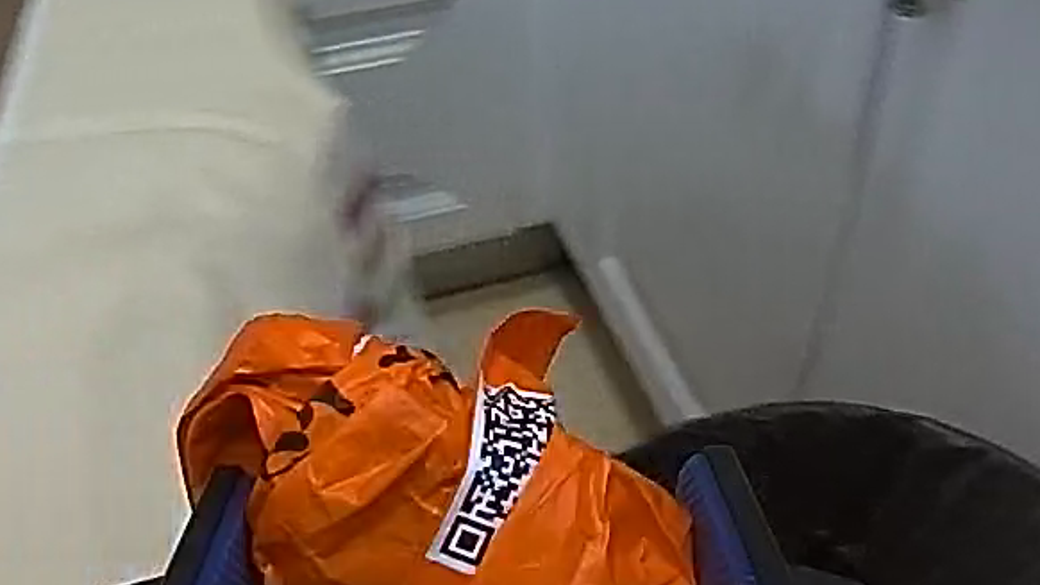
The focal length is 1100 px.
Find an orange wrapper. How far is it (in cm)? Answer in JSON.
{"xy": [438, 523], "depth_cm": 10.1}
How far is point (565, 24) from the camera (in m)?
0.87
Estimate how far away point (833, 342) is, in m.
0.57
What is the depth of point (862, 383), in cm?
55.2
